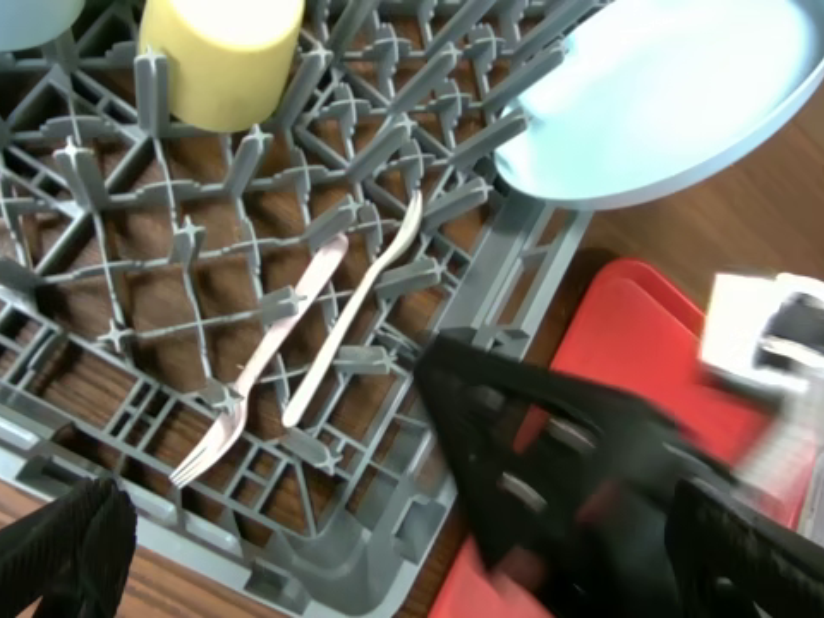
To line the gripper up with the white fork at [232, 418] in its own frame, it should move 9.0 cm left and 11.0 cm down.
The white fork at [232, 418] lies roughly 22.2 cm from the fingertips.
